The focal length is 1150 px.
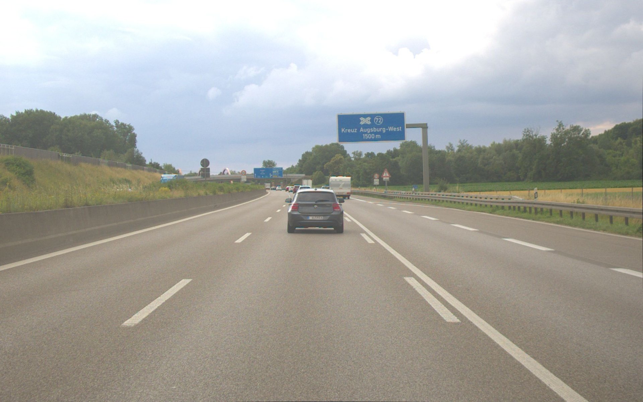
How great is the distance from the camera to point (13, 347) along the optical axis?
419 inches

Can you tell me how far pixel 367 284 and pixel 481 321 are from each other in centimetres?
479

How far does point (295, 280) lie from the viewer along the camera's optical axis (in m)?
18.2

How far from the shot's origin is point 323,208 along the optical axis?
34.2m

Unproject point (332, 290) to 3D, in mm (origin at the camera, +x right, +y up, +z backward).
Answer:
(179, -1335, -16411)

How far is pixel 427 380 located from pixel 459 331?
2998 millimetres

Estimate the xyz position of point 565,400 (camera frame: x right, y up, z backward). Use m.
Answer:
(1.75, -1.44, -8.13)

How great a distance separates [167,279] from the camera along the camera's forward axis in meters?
18.3

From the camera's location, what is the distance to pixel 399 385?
28.6 ft

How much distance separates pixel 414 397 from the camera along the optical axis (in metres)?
8.23

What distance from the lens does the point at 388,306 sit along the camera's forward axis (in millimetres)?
14383

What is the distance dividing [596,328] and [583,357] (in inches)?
85.7

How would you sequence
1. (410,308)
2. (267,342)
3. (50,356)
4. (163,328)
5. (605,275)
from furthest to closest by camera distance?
1. (605,275)
2. (410,308)
3. (163,328)
4. (267,342)
5. (50,356)

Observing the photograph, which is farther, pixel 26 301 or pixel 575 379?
pixel 26 301

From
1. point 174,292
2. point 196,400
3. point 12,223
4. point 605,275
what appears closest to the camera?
point 196,400

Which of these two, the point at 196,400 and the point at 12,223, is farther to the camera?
the point at 12,223

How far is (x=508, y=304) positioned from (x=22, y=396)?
7890 millimetres

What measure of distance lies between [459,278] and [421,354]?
8.38 meters

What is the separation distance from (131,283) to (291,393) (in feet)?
31.9

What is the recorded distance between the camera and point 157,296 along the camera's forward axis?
15.5m

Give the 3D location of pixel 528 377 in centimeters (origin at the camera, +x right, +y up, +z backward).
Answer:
(165, -141, -907)

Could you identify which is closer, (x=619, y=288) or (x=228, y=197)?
(x=619, y=288)

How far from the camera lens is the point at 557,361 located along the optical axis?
9.95m
